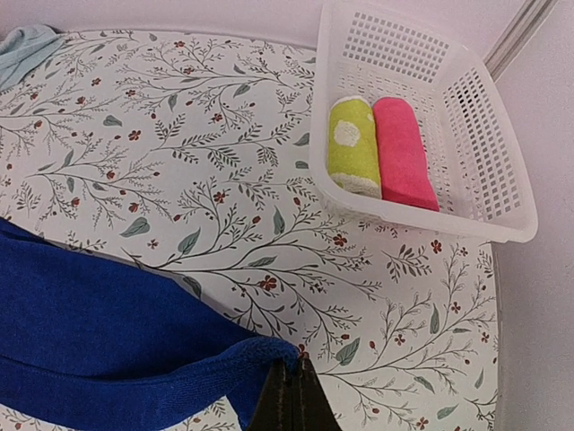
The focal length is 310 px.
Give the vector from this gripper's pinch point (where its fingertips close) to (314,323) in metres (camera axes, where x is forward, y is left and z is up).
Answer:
(0.193, -0.024, -0.056)

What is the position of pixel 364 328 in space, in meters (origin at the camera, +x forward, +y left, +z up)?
(0.291, -0.078, -0.117)

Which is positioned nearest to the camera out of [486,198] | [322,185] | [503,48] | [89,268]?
[322,185]

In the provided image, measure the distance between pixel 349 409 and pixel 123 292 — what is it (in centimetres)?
24.9

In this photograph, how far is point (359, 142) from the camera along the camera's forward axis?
303mm

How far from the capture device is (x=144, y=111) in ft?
1.170

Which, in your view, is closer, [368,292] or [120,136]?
[368,292]

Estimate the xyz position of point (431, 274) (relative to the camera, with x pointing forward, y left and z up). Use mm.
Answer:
(328, -168, -72)

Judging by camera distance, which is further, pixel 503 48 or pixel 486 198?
pixel 503 48

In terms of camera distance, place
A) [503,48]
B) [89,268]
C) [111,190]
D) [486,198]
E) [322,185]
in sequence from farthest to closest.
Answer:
1. [503,48]
2. [486,198]
3. [111,190]
4. [89,268]
5. [322,185]

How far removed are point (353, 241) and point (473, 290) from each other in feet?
0.568

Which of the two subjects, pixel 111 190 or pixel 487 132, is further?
pixel 487 132

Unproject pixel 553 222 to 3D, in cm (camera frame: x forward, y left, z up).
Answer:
(30.1, -35.5, -1.2)

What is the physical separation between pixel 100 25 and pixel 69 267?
0.462 m

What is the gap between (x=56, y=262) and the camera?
256 mm

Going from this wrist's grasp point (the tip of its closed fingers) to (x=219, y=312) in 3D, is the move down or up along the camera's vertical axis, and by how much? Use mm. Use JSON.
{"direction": "down", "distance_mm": 42}

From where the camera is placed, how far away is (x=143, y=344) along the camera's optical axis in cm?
24.9

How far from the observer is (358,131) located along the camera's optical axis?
310 mm

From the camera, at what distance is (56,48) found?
0.386 meters

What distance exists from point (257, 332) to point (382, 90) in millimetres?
388

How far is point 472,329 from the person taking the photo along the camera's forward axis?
30.7 centimetres

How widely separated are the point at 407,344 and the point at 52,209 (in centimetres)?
42.8

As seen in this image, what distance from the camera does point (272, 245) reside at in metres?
0.313

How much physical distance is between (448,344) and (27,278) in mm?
478

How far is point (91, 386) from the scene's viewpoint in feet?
0.716

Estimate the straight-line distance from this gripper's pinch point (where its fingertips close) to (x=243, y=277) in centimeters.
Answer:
20.6

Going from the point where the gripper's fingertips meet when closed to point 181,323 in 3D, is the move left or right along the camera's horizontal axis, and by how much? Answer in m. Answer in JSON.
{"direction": "left", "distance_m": 0.101}
